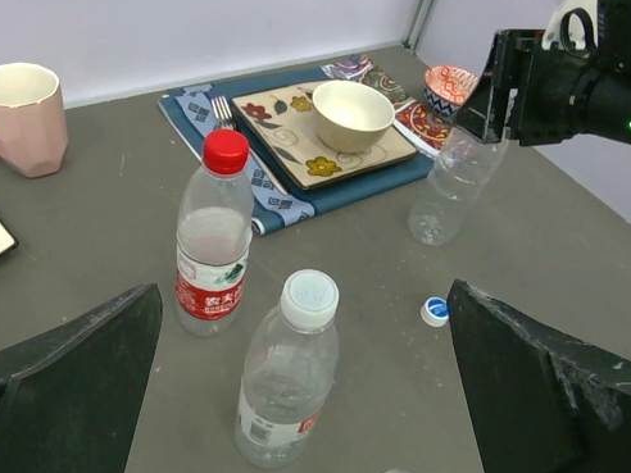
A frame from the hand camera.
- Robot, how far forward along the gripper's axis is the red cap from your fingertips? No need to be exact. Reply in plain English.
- I'd say 18cm.
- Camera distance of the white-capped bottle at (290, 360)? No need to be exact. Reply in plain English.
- Its depth is about 31cm.
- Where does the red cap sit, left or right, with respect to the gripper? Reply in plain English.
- Pretty sure it's left.
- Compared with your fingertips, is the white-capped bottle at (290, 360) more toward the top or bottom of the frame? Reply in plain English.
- The white-capped bottle at (290, 360) is nearer the bottom of the frame than the fingertips.
